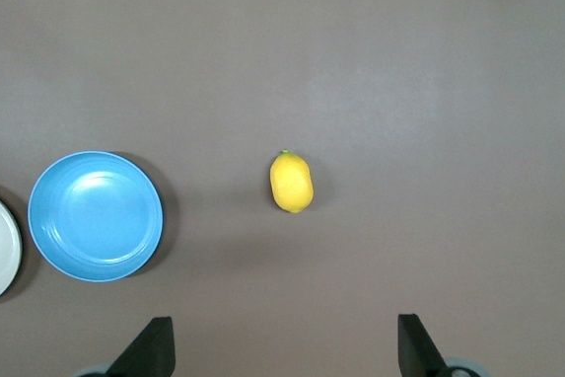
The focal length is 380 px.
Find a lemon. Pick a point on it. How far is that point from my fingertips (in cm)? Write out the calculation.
Where the fingertips would meet: at (286, 320), depth ≈ 16.4 cm
Lemon: at (291, 180), depth ≈ 53.2 cm
Forward = object depth − fingertip depth = 53.2 − 16.4 = 36.8 cm
Right of the fingertips ≈ -1.8 cm
Down from the fingertips ≈ -6.1 cm
Straight-line distance = √(forward² + right² + down²) = √(36.8² + (-1.8)² + (-6.1)²) = 37.3 cm
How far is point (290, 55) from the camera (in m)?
0.574
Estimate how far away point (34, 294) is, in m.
0.598
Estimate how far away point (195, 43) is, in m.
0.569
